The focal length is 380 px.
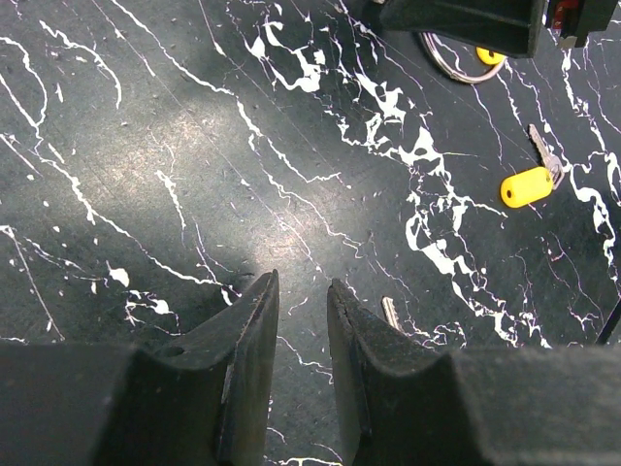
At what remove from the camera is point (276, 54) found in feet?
0.621

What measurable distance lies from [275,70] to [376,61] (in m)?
0.064

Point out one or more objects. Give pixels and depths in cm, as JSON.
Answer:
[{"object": "table", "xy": [195, 146], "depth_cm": 17.4}, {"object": "plain silver blade", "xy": [390, 313], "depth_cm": 22.4}]

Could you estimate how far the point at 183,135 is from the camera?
0.172 meters

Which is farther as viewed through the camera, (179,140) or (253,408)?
(179,140)

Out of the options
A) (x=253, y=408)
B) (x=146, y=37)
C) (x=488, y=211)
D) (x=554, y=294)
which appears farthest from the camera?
(x=554, y=294)

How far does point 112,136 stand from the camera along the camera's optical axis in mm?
159

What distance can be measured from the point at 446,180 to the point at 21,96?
0.222 metres

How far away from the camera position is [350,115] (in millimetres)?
209

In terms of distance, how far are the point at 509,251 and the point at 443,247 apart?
2.51 inches

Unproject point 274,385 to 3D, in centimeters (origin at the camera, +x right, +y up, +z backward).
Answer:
(-1.5, -7.7, -19.5)

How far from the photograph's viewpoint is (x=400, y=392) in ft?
0.148

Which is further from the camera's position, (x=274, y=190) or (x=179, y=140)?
(x=274, y=190)

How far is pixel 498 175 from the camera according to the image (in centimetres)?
26.1

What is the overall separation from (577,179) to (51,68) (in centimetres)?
35.5

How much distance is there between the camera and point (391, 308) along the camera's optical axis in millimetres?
224

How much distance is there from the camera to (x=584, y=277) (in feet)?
1.017

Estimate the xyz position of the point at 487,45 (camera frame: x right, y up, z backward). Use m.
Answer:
(0.090, 0.093, -0.184)
